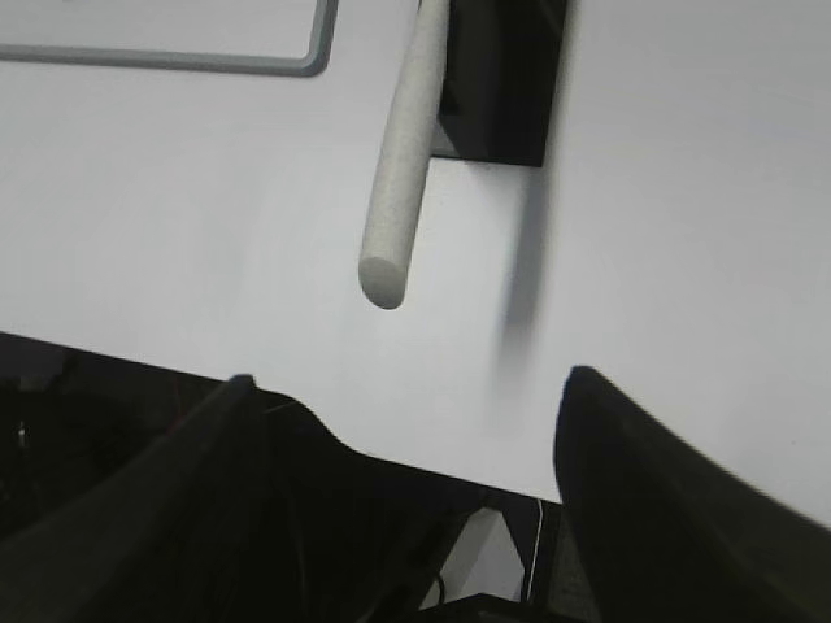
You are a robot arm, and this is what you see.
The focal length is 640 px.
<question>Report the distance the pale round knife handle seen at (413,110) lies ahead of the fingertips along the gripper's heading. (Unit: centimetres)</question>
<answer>14.7 cm ahead.</answer>
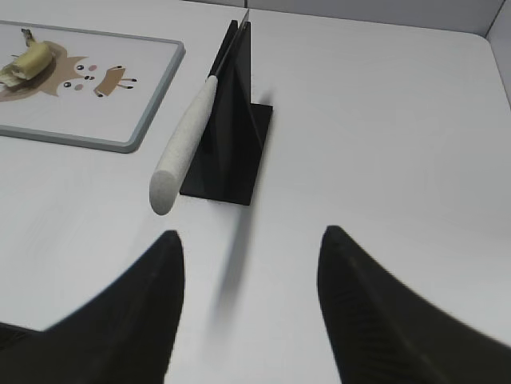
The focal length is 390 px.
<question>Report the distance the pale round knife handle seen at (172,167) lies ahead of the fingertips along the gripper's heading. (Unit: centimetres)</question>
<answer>14.0 cm ahead.</answer>
